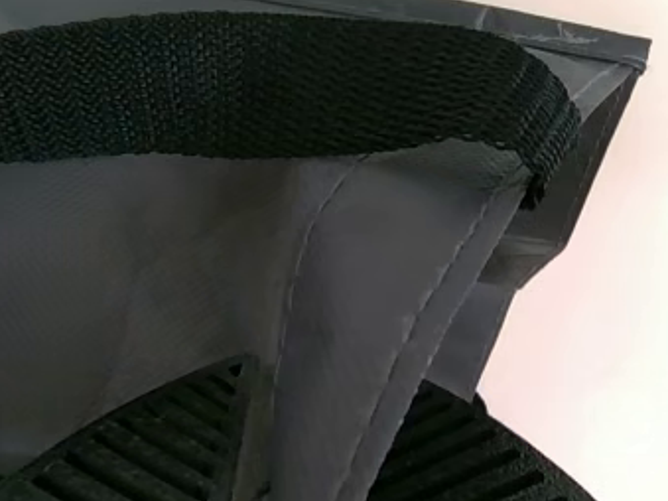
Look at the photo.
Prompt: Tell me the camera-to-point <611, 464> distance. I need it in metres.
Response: 0.398 m

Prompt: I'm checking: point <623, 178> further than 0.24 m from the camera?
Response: yes

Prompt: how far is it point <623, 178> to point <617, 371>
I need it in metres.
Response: 0.119 m

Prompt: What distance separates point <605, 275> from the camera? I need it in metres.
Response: 0.434 m

